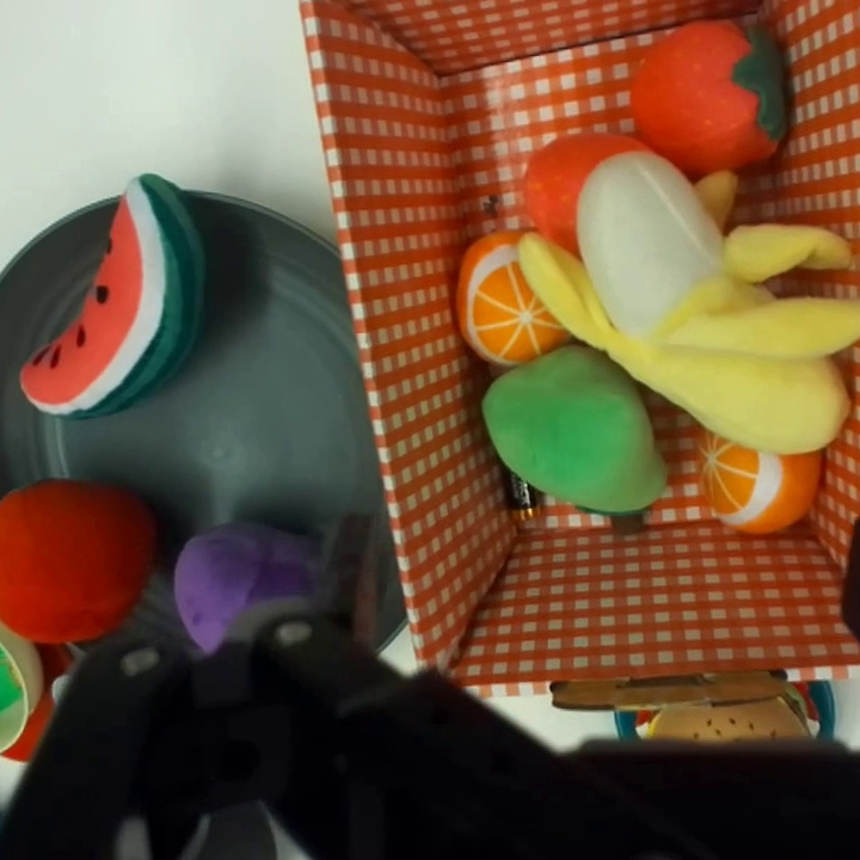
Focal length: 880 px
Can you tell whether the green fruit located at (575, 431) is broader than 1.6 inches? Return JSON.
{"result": true}
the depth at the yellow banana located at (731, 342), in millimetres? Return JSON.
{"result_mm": 283}
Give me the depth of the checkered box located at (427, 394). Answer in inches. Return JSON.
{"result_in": 13.8}
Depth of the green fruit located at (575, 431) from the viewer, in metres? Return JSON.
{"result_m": 0.333}
